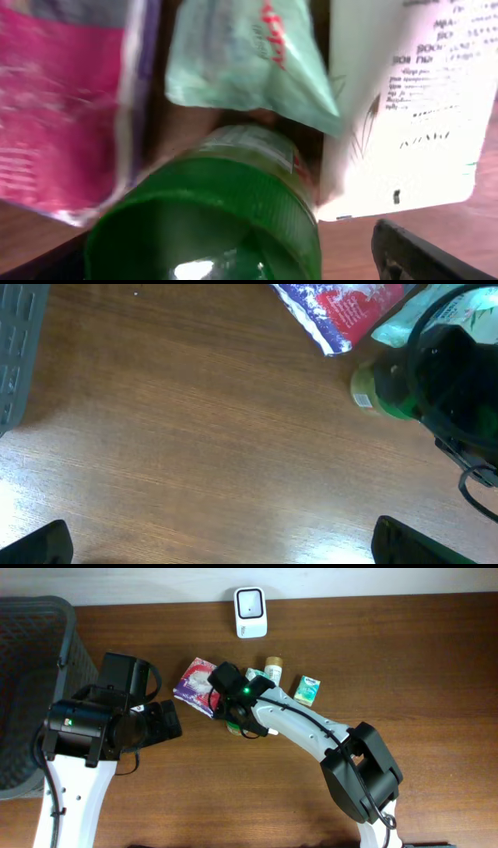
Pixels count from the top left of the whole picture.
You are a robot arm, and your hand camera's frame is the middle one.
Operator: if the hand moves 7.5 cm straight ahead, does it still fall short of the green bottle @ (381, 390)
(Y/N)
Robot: Y
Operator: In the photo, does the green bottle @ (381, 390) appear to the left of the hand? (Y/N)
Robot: N
